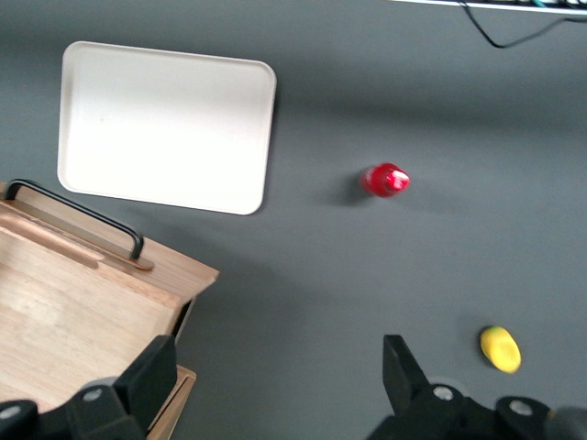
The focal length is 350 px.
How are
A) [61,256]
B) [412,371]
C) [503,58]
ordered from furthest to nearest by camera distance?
[503,58]
[61,256]
[412,371]

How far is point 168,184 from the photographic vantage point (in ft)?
2.12

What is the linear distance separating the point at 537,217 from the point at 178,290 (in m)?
0.62

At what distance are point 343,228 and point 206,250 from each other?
25.6 cm

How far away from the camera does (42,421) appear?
0.10 m

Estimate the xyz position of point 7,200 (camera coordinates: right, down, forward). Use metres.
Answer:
(-0.332, -0.023, 0.400)

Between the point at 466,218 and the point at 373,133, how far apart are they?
0.23 meters

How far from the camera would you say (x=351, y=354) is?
66.8cm

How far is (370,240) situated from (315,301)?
15.1cm

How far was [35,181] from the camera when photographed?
2.149ft

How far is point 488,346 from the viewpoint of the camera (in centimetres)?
62.8

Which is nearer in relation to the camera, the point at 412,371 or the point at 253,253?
the point at 412,371

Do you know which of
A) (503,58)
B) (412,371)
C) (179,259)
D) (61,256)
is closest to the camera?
(412,371)

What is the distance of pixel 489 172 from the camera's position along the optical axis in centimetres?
62.8

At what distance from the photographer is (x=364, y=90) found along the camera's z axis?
622 mm

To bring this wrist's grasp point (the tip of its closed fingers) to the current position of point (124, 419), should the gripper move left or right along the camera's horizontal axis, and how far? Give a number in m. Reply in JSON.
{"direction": "left", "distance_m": 0.031}

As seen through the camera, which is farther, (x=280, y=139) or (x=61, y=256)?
(x=280, y=139)

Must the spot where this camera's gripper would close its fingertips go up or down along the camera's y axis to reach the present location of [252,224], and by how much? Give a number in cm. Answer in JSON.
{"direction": "up", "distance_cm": 4.7}

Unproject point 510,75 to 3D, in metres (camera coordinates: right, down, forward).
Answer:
(0.372, -0.254, 0.611)

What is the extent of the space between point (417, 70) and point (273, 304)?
1.626 feet

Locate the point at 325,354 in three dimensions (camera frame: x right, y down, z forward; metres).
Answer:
(0.052, 0.254, 0.669)

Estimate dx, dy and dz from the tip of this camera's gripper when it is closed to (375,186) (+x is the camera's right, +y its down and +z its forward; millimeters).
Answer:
(122, -102, 353)

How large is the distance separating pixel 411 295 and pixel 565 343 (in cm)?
30.2

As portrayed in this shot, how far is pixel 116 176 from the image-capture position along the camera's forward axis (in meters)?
0.65

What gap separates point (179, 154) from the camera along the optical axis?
0.64 m

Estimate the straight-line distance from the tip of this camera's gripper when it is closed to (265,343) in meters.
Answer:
0.55
